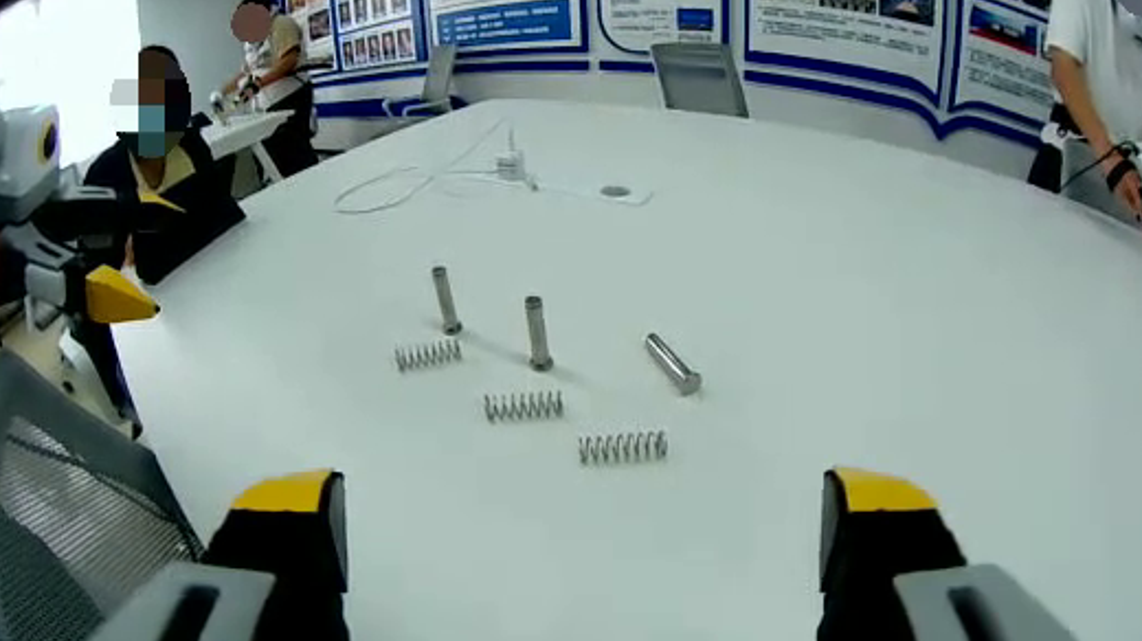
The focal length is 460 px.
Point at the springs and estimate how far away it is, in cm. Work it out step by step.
Position in the image: (523, 405)
Edges: (484, 408), (563, 404)
Size in the image = √((563 − 484)² + (408 − 404)²) = 79 px
Physical size ≈ 5.2 cm
Distance from the camera = focal length × physical size / size in the image = 460 × 5.2 / 79 = 30.3 cm
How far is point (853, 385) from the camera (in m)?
0.29
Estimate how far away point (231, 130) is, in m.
1.73
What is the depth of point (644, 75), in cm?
225.4
